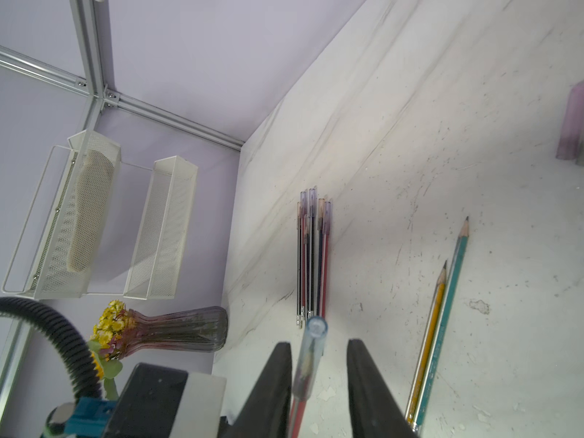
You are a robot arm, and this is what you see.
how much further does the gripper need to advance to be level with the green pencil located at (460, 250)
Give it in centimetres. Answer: 11.1
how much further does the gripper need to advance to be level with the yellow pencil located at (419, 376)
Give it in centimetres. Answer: 7.2
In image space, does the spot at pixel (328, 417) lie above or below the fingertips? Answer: below
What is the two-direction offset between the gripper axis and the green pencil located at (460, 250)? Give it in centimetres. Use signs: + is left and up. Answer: -12.0, -3.0
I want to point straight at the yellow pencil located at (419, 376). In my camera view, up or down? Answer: down
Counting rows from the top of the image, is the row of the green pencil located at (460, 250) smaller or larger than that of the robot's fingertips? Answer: smaller
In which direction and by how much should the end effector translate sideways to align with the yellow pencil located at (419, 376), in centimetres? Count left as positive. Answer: -9.0
